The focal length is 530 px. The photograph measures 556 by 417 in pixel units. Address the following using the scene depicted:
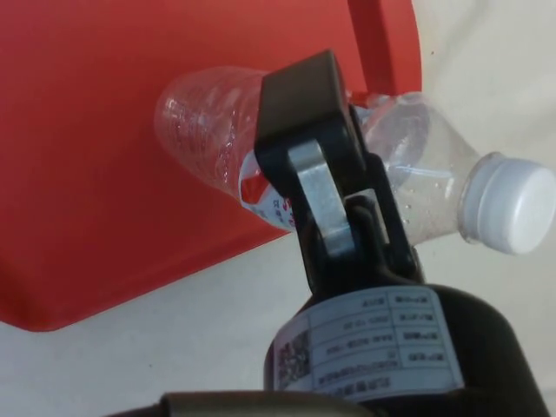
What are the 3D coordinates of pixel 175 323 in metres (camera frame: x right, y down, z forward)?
(-0.098, 0.100, 0.498)

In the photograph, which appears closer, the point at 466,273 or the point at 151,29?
the point at 151,29

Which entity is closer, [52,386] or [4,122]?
[4,122]

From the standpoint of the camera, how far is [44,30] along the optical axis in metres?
0.343

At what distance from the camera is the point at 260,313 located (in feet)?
1.695

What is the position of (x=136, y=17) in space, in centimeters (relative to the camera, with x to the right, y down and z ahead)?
(-9.4, -13.2, 35.2)

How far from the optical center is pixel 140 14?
351 mm

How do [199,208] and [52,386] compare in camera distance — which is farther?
[52,386]

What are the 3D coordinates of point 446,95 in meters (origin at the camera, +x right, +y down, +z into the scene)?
(0.137, -0.101, 0.436)

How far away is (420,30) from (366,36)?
0.047 metres

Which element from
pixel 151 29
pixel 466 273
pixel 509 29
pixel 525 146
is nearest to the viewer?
pixel 151 29

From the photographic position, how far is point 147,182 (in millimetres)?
414

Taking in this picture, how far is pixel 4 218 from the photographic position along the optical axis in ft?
1.318

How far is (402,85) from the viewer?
397mm

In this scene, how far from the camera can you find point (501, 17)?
0.412 metres

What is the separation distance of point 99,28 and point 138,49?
27 millimetres

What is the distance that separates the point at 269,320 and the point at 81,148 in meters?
0.245

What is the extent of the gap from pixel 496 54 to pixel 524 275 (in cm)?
26.3

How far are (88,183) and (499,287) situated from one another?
0.436 m

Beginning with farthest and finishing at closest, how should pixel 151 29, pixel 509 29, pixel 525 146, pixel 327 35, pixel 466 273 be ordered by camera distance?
pixel 466 273 > pixel 525 146 > pixel 509 29 > pixel 327 35 > pixel 151 29

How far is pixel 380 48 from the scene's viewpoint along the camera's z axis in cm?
38.4

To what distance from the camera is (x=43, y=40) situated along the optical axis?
1.135 ft

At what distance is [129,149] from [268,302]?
204mm
